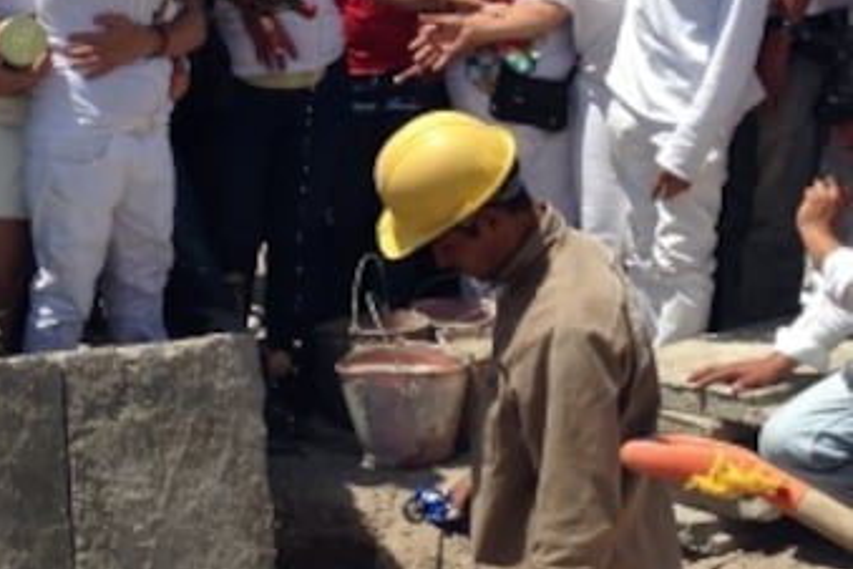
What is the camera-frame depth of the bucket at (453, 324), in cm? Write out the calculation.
Edge pixels: (413, 310), (490, 311)
Physical size across the view ≈ 25.9 cm
Size in pixels = √((490 - 413)² + (311 - 310)²) = 77 px
Focal length ≈ 2400 px
Depth = focal length × physical size / size in pixels = 2400 × 25.9 / 77 = 807.3 cm
